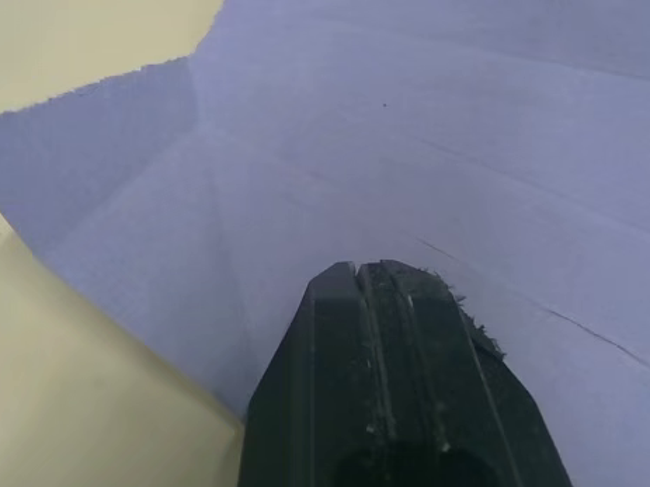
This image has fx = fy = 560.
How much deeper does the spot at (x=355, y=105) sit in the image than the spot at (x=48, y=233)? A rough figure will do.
approx. 3 centimetres
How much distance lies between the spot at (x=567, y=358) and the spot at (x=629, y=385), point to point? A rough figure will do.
approx. 1 centimetre
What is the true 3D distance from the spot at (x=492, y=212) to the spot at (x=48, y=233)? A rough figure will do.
approx. 8 centimetres
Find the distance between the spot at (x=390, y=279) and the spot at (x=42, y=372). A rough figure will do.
approx. 6 centimetres
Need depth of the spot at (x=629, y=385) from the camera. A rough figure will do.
approx. 8 centimetres
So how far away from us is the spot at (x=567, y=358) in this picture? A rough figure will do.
approx. 9 centimetres
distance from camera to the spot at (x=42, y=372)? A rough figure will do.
approx. 10 centimetres
